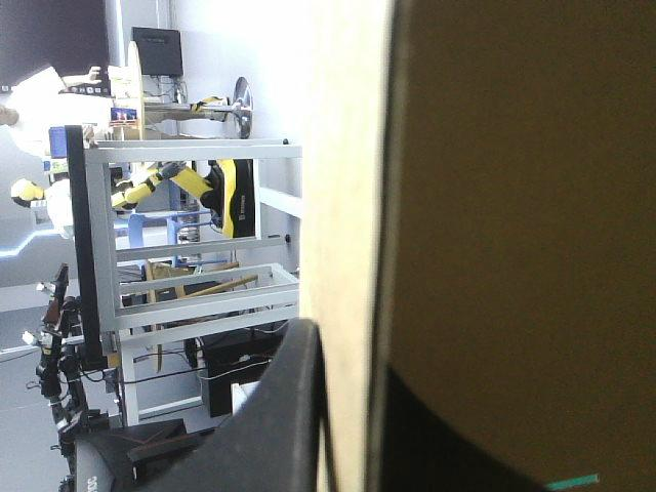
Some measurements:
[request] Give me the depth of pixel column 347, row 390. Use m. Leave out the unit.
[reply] 0.085
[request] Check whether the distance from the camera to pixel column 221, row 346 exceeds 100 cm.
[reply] yes
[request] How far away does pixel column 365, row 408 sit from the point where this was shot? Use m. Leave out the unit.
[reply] 0.077
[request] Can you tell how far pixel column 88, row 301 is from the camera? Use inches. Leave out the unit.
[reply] 50.8
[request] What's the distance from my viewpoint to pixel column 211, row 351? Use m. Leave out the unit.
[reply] 2.114
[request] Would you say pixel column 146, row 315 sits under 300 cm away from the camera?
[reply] yes
